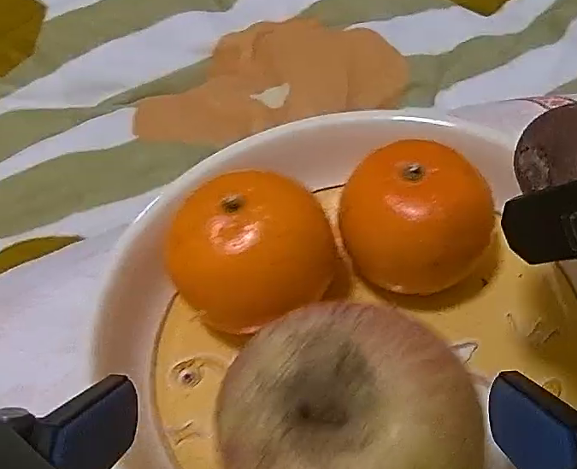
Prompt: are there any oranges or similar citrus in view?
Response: yes, there are

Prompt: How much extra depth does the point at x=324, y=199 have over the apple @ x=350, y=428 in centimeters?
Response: 12.7 centimeters

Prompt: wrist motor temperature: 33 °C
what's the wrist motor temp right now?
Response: The wrist motor is at 33 °C.

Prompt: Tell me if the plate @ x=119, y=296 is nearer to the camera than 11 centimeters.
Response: No

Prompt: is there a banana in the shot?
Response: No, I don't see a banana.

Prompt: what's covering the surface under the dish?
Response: It's a patterned cloth with white and green stripes and an orange flower shape.

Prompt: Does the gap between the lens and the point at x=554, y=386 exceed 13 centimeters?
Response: Yes

